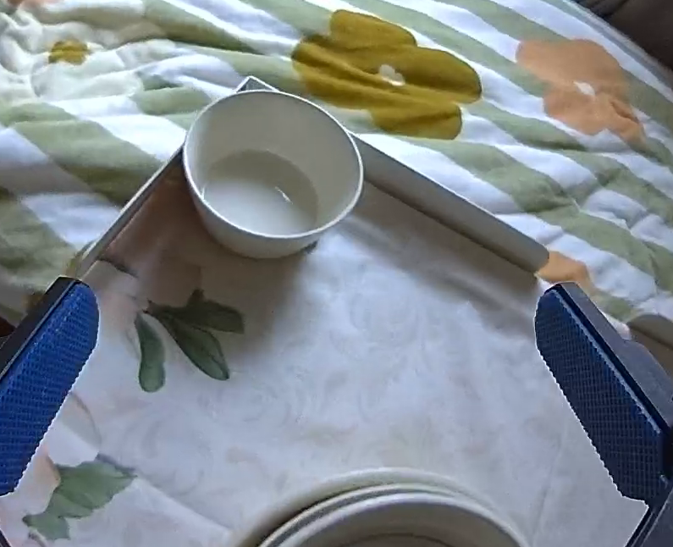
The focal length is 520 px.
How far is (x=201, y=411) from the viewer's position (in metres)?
0.324

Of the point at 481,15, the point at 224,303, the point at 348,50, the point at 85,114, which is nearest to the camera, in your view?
the point at 224,303

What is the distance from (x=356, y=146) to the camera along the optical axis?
37.6 centimetres

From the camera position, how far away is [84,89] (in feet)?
2.107

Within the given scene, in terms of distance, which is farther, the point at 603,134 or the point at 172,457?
the point at 603,134

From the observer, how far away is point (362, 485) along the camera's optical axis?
301 millimetres

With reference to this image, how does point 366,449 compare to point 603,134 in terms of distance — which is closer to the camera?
point 366,449

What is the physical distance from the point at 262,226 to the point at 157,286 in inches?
3.72

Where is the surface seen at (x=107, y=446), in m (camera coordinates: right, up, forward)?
(-0.138, -0.116, 0.292)

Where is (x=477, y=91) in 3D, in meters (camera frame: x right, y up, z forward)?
(0.259, 0.318, 0.871)

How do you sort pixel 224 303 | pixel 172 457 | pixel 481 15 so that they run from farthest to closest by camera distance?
pixel 481 15
pixel 224 303
pixel 172 457

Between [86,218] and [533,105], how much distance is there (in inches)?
31.24

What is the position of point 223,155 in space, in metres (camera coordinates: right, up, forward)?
(-0.085, 0.087, 0.377)

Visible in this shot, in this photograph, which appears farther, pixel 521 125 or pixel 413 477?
pixel 521 125

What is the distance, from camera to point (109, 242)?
1.062 feet

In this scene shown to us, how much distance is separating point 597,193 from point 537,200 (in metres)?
0.169

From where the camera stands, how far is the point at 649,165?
0.944 meters

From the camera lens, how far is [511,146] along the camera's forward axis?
826 mm

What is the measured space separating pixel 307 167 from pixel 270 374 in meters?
0.162

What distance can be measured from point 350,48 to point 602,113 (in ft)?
1.860

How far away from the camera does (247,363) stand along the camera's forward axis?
348 millimetres

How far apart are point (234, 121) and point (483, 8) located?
857 mm

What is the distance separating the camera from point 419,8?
3.049 feet
